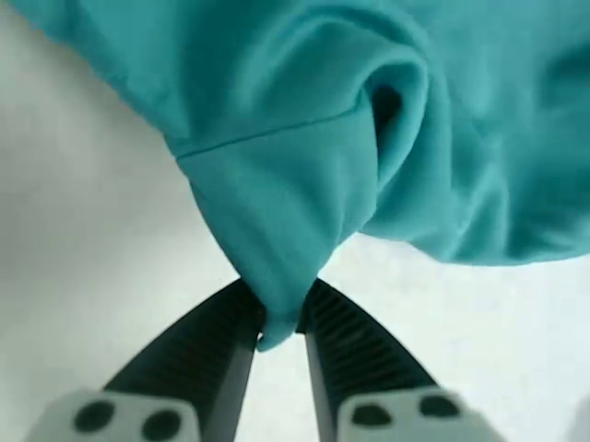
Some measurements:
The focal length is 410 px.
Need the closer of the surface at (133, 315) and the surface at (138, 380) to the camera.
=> The surface at (138, 380).
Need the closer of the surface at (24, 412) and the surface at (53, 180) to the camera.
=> The surface at (53, 180).
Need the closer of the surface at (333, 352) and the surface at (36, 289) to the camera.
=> The surface at (333, 352).
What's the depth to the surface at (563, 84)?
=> Approximately 15.2 centimetres.
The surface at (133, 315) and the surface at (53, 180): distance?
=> Approximately 6.0 centimetres.
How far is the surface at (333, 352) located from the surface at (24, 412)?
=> Approximately 15.9 centimetres.
